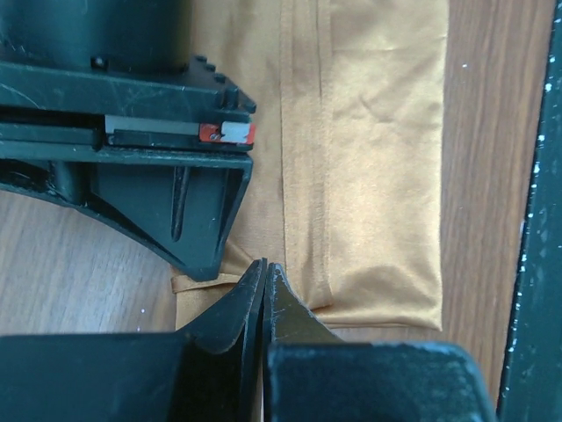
1. Tell me the distance from the camera to the spot at (486,219).
The spot at (486,219) sits about 0.24 m away.
2. Give the depth of the spot at (231,242) relative to the camera.
It's about 0.20 m away.
3. Which is the more distant of the spot at (294,312) and the spot at (329,52)?
The spot at (329,52), I'd say.
4. Is the spot at (68,155) at a shallower depth than the spot at (313,94)? Answer yes or no.
Yes
5. Depth estimate for the spot at (331,361), please.
Approximately 0.03 m.
6. Calculate the distance from the spot at (486,219) to the spot at (313,94).
Best guess: 0.15 m.
